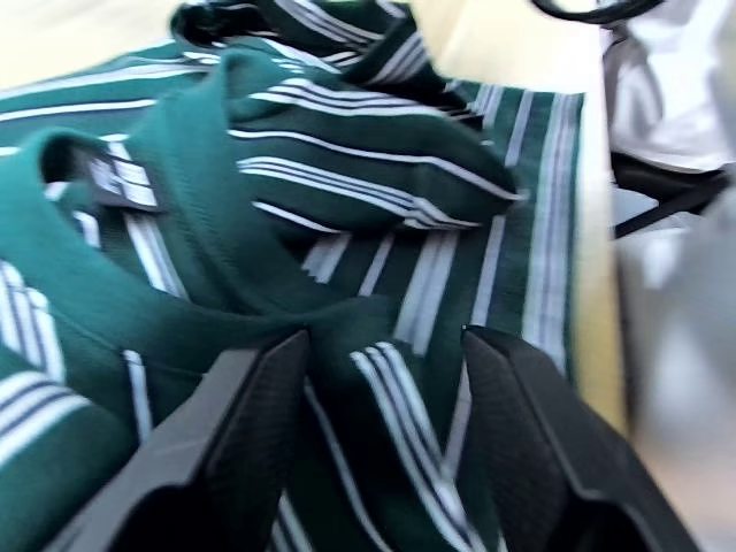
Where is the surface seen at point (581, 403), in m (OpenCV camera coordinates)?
(0.037, 0.019, 0.062)

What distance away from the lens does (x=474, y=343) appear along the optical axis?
0.09 m

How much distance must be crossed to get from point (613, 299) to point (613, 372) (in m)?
0.03

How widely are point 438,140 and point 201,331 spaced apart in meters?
0.10

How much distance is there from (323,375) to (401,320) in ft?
0.11

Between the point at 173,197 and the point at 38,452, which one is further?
the point at 173,197

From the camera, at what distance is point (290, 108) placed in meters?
0.14

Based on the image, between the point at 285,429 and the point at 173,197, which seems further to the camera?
the point at 173,197

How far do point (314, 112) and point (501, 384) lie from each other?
122 millimetres

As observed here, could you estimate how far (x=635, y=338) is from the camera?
0.12 m

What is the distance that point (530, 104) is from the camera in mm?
188

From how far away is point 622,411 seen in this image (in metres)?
0.11

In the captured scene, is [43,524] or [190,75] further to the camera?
[190,75]

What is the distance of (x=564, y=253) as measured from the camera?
13.9cm

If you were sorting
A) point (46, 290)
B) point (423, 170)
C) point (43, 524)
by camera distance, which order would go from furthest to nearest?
point (423, 170) > point (46, 290) > point (43, 524)

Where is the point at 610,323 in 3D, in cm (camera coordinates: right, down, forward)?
(8.4, 0.9, 12.5)

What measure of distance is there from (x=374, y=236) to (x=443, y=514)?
0.304 feet

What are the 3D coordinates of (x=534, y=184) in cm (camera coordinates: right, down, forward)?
(7.2, -5.1, 15.7)

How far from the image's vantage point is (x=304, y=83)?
0.462 ft

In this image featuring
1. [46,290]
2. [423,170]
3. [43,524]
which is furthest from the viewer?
[423,170]

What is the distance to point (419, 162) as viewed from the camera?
0.13 m

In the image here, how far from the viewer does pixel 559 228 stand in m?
0.14

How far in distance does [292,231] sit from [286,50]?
11.0 centimetres
